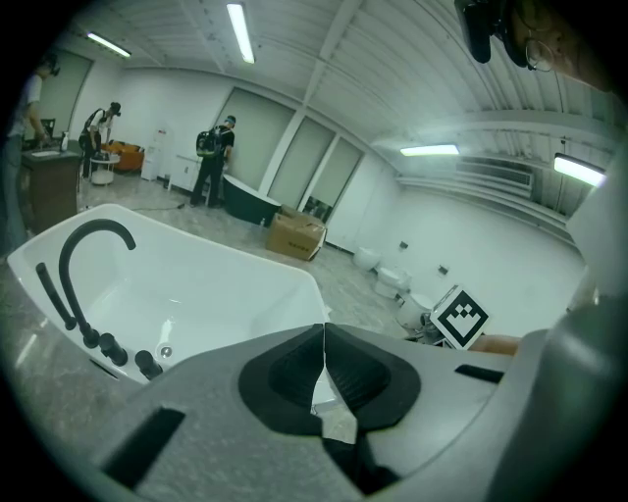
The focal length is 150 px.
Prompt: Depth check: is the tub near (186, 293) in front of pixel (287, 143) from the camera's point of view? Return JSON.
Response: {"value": true}

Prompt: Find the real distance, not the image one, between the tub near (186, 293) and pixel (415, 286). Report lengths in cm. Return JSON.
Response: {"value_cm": 342.0}

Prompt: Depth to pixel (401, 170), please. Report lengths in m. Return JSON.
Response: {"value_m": 3.295}

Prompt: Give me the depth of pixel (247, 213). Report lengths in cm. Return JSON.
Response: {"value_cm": 261.4}

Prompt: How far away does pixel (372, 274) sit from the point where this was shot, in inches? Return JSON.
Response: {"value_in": 138.0}

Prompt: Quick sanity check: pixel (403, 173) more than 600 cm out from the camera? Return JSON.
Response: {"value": false}

